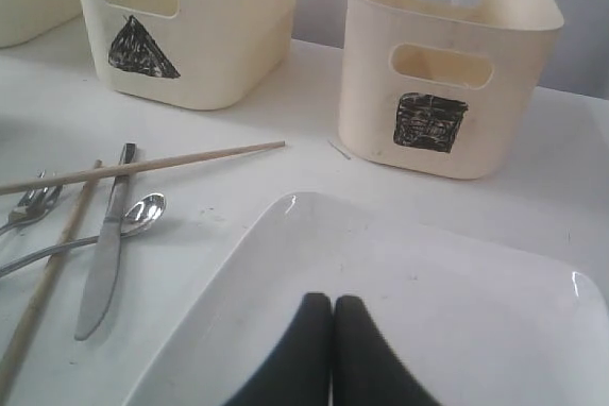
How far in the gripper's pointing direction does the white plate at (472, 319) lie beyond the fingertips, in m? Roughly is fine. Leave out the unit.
0.19
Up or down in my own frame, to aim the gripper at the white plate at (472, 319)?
down
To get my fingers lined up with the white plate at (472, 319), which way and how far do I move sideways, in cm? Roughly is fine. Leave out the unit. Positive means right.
+9
